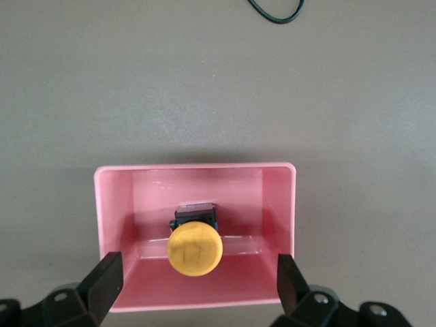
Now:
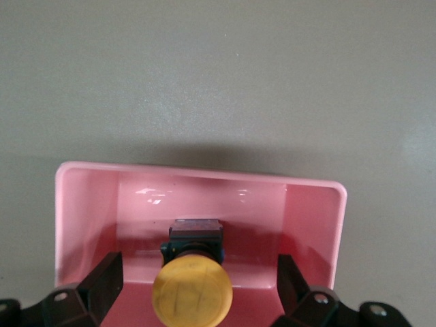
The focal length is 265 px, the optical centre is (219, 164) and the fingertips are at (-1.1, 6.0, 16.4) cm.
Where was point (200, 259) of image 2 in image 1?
[198, 223]
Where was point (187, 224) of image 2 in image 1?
[188, 208]
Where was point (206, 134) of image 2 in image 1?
[196, 138]
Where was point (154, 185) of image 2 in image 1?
[161, 181]
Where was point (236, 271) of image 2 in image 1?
[229, 241]
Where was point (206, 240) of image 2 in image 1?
[203, 216]
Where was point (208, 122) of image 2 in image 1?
[197, 129]
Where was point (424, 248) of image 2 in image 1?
[377, 211]
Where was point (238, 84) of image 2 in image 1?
[216, 98]
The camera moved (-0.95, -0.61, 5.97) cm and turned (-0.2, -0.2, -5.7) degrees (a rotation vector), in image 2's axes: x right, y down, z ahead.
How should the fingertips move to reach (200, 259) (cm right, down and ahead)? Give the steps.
Match in image 1: (198, 223)
Lens distortion: small
With the camera's turn undone = (198, 223) rotated by (0.2, 0.2, 5.7) degrees = (193, 220)
Parallax in y = 220 - 259 = -39 px
Pixels from centre = 220 - 164 = 56 px
Depth = (focal length * move down - pixels from centre * move ahead) / parallax = (265 * (-0.61) - 56 * 5.97) / (-39) = (-161.65 - 334.32) / (-39) = -495.97 / (-39) = 12.7 cm
Right of the camera = (x - centre x) * depth / focal length = (200 - 219) * 12.7 / 265 = -0.9 cm
Down from the camera = (y - centre y) * depth / focal length = (259 - 164) * 12.7 / 265 = 4.6 cm
From the fingertips = (right, down, depth) - fingertips = (-0.9, 4.6, 12.7) - (-1.1, 6.0, 16.4) = (0.2, -1.4, -3.7) cm
Between the fingers? no
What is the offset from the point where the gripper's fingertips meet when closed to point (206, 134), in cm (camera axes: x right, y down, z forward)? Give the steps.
Match in image 1: (196, 138)
Lens distortion: small
With the camera's turn undone = (196, 138) rotated by (0.2, 0.2, 5.7) degrees = (200, 135)
Parallax in x = 200 - 206 = -6 px, too small to triangulate
Depth by eye: about 19.9 cm
Right of the camera = (x - centre x) * depth / focal length = (206 - 219) * 19.9 / 265 = -1.0 cm
Down from the camera = (y - centre y) * depth / focal length = (134 - 164) * 19.9 / 265 = -2.3 cm
From the fingertips = (right, down, depth) - fingertips = (-1.0, -2.3, 19.9) - (-1.1, 6.0, 16.4) = (0.1, -8.3, 3.5) cm
Between the fingers? no
